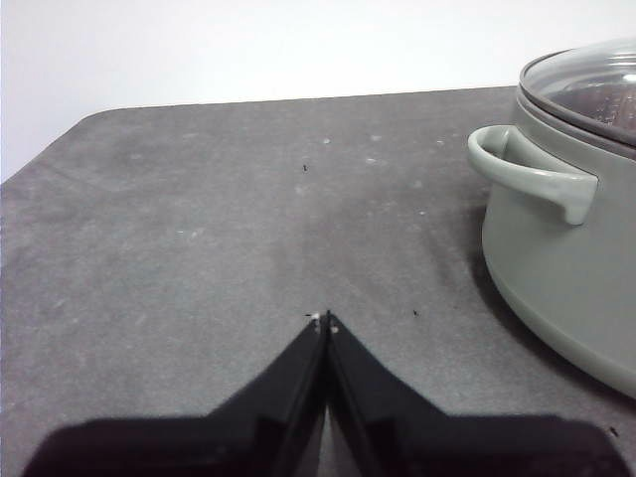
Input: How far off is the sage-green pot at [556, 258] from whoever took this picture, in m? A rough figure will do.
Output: 0.23 metres.
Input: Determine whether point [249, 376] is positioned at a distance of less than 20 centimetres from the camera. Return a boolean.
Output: False
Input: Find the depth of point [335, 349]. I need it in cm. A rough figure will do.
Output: 11 centimetres.
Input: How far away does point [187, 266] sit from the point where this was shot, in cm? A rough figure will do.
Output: 37 centimetres.
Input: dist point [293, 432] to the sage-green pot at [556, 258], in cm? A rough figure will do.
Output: 19 centimetres.
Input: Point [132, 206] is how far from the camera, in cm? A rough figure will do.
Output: 46 centimetres.
